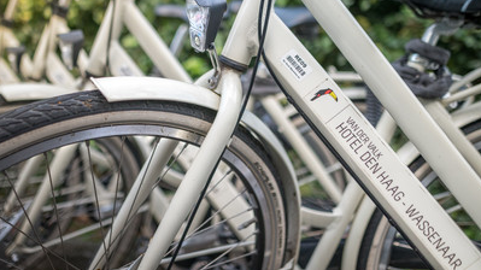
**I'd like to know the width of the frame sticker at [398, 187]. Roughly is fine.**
4 centimetres

